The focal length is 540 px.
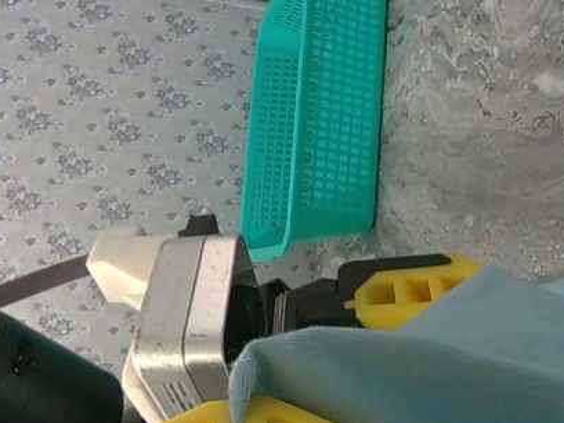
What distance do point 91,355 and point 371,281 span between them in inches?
25.61

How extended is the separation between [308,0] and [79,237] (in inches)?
17.65

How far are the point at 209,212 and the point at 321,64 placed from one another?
31.6 centimetres

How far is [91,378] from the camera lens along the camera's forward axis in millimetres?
195

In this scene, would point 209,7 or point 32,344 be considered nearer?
point 32,344

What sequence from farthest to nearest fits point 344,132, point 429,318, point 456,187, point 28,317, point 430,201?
point 28,317
point 344,132
point 430,201
point 456,187
point 429,318

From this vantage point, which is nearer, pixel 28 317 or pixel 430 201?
pixel 430 201

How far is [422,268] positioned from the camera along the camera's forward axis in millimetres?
195

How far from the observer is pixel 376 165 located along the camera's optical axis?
59.1cm

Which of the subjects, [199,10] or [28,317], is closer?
[28,317]

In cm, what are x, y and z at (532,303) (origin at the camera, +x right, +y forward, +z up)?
(8.1, 18.2, -3.0)

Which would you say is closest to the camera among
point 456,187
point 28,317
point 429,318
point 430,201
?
point 429,318

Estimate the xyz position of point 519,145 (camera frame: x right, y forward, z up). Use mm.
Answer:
(160, 382, 44)

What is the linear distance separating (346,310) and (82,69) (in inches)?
27.46

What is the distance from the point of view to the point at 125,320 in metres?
0.759

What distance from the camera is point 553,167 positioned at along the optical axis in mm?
348

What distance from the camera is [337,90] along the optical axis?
0.573 meters

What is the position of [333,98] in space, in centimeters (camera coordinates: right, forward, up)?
(5.3, 56.9, 11.7)

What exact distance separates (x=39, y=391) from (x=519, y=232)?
12.31 inches

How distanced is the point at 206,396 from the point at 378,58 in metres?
0.525

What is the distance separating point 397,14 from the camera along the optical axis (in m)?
0.594

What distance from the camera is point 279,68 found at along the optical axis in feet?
2.607

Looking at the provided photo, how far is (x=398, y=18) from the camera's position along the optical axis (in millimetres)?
589
